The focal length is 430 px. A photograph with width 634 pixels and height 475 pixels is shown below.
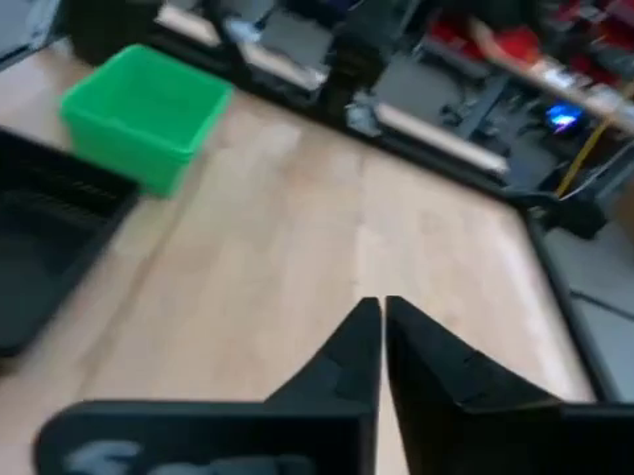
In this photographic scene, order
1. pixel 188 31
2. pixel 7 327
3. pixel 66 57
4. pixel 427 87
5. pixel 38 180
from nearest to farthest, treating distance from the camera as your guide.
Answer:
1. pixel 7 327
2. pixel 38 180
3. pixel 66 57
4. pixel 188 31
5. pixel 427 87

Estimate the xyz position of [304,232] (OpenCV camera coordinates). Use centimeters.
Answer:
(-1.3, -0.5, 46.8)

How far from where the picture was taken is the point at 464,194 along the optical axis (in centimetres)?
67.8

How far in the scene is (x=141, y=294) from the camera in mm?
343

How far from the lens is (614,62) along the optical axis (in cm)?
296.7

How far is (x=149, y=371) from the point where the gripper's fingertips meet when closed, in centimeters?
24.7

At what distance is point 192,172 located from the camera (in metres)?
0.469

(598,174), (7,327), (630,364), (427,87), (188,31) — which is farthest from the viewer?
(427,87)

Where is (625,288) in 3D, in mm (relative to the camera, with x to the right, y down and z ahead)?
(1857, 306, 2460)

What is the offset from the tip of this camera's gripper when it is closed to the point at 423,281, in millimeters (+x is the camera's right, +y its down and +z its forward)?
(106, 31, 377)

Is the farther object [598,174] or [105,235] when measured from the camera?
[598,174]

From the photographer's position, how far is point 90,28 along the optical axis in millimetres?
492

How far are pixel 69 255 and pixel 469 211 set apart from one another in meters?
0.528

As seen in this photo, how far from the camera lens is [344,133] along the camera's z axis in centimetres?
66.4

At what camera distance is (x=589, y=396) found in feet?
1.484

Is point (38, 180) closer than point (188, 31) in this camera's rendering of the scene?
Yes

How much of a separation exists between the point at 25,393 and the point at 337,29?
1.719 feet

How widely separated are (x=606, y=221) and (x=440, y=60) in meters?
1.770

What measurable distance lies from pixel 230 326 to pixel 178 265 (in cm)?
7.2

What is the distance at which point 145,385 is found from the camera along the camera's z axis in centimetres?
29.5

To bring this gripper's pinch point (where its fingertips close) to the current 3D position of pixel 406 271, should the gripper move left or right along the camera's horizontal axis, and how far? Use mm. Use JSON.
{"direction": "right", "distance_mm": 87}

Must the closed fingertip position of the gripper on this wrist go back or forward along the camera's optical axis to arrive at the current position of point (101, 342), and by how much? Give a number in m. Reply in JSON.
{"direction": "forward", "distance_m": 0.196}

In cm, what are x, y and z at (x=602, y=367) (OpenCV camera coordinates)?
(32.8, 14.9, 46.9)

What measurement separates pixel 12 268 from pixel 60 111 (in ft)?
0.434

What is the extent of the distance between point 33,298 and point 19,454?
0.345 ft

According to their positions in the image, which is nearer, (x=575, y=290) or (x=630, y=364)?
(x=630, y=364)

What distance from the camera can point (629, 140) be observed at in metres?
2.623
